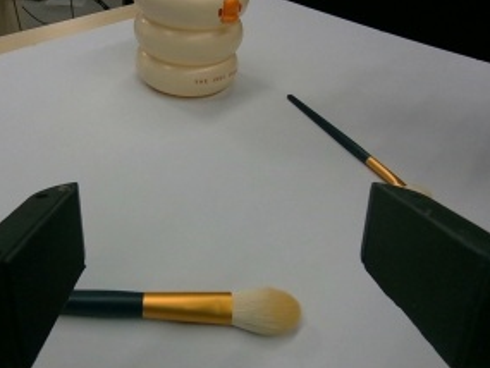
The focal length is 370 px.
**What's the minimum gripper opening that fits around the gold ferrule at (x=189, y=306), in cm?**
approx. 1.4 cm

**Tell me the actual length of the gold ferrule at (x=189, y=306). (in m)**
approx. 0.045 m

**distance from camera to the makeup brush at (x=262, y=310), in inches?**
approx. 7.5 in

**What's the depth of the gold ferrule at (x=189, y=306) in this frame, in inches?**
approx. 7.6 in

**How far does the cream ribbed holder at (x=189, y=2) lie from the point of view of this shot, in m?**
approx. 0.296 m

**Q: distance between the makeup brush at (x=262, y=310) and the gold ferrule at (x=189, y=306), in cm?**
approx. 3.7 cm

